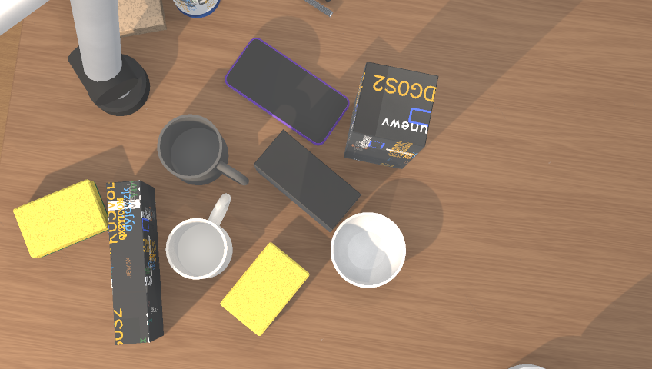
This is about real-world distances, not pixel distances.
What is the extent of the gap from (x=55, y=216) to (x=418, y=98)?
1.465ft

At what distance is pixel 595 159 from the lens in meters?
1.124

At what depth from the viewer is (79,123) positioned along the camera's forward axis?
1114 mm

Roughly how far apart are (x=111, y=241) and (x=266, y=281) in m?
0.184

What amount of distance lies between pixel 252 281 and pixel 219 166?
0.140m

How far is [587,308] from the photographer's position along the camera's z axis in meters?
1.108

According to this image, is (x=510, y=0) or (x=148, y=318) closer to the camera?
(x=148, y=318)

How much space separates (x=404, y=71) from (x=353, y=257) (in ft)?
0.921

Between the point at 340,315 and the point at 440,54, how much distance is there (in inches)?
13.13

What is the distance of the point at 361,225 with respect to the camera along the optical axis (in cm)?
110.1

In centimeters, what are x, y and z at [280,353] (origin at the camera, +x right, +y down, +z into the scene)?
(-5.3, 19.7, 109.6)

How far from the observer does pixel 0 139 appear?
6.669 feet

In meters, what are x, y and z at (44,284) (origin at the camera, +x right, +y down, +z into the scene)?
(-0.329, 0.116, 1.097)

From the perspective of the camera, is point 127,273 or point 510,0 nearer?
point 127,273

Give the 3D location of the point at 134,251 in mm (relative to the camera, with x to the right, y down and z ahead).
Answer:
(-204, 72, 1003)

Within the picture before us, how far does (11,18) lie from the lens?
762 millimetres

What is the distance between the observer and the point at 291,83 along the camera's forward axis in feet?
3.659

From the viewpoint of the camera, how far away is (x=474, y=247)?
111.1 centimetres

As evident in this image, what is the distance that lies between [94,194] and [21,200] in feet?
0.320

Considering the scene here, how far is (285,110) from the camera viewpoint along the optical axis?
1.112 meters
